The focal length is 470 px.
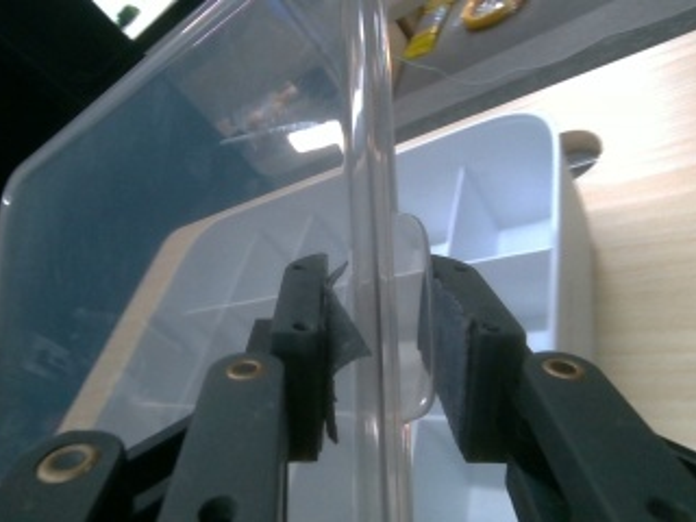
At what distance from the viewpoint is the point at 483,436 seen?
7.6 centimetres

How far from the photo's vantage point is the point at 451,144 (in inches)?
10.96

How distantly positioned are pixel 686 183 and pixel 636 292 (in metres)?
0.070

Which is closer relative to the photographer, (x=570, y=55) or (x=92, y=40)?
(x=570, y=55)

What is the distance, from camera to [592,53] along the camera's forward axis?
1.172 meters

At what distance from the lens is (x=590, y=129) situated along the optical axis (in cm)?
31.8

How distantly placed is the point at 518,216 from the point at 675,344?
11.2 centimetres

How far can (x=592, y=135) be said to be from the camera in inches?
12.45

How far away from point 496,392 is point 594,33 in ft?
4.646

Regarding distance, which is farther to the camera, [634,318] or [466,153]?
[466,153]

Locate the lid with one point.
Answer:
(175,164)

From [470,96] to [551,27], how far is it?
0.286 m

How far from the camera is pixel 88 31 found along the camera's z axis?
1.726 m

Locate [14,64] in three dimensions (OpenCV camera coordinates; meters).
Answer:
(-1.170, -0.690, 1.604)

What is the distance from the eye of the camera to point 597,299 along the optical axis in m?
0.252

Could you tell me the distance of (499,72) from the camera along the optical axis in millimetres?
1340

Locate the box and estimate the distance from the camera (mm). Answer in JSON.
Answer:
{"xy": [512, 205], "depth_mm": 294}

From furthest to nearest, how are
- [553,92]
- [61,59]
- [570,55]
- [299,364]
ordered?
1. [61,59]
2. [570,55]
3. [553,92]
4. [299,364]

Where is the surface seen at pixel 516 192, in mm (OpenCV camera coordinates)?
(101, -41, 286)
